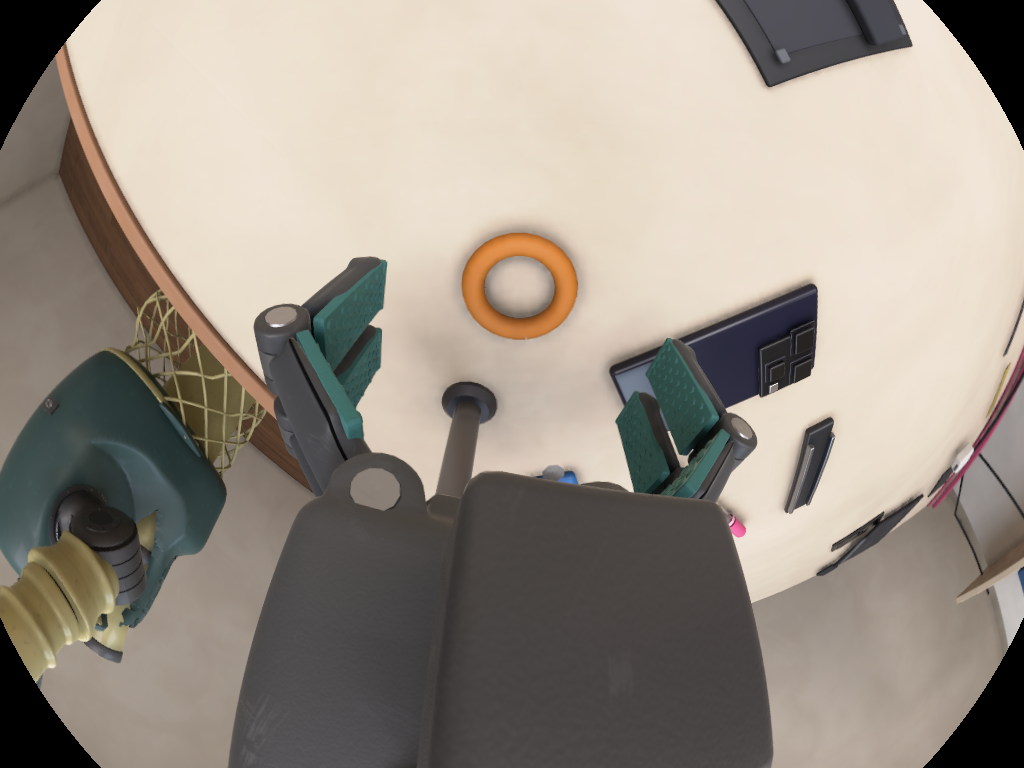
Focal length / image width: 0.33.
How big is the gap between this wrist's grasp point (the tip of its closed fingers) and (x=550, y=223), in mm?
68

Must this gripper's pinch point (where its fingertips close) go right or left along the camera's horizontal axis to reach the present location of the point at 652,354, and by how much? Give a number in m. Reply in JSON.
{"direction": "right", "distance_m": 0.081}

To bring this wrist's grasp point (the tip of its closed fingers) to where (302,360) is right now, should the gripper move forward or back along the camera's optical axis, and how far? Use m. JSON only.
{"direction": "back", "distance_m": 0.070}

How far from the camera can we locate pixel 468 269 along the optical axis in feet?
0.52

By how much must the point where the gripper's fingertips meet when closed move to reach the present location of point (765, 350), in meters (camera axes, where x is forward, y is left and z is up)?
(0.037, -0.158, 0.008)

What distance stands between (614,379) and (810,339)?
14.1 centimetres

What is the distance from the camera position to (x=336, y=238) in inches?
6.13

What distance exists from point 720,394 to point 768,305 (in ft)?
0.23

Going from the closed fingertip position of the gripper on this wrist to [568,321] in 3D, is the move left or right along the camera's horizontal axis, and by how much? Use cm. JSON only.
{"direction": "right", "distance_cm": 2.9}

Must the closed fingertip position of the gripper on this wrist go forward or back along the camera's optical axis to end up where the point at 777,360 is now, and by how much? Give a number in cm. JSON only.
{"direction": "forward", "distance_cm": 4.1}

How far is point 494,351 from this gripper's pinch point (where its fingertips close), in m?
0.07

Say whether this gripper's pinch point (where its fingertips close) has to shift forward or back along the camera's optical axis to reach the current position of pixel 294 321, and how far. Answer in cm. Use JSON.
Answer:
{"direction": "back", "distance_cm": 6.3}

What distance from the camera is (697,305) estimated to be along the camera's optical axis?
0.565 feet

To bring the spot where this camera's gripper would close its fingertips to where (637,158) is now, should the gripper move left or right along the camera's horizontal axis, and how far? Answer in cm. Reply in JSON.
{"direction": "right", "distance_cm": 5.6}

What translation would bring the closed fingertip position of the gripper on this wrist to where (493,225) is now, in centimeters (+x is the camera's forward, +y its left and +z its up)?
(1.7, 1.1, 6.3)

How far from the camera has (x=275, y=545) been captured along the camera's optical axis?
1.51 metres

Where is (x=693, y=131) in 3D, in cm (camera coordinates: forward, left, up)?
(11.2, -8.5, 11.9)

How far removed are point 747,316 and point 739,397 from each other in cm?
6.6

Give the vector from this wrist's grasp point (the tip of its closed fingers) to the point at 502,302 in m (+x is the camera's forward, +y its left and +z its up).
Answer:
(0.044, 0.008, 0.030)

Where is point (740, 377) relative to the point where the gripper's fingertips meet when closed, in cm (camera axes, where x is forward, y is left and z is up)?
(5.7, -15.1, -0.9)
